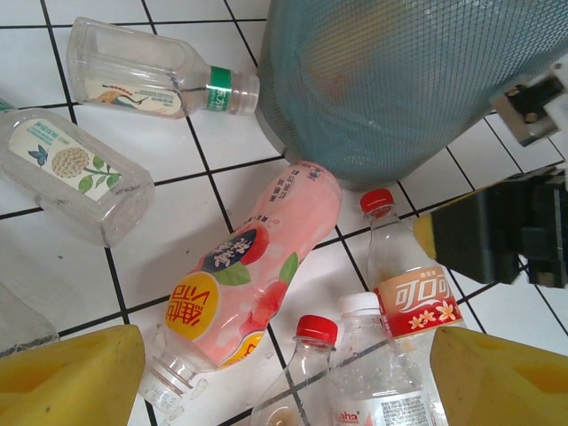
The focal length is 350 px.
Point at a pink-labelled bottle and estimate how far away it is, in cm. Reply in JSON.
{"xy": [224, 303], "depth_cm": 21.9}
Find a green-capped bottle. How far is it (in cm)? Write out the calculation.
Position in the image: (125, 68)
Edges: (66, 56), (256, 100)
Apparent span = √((256 − 66)² + (100 − 56)²) = 195 px
Real span ≈ 16.4 cm
Depth = focal length × real span ÷ apparent span = 350 × 16.4 ÷ 195 = 29.4 cm
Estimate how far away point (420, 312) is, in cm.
26.5
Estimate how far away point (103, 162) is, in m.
0.243
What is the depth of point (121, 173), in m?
0.244
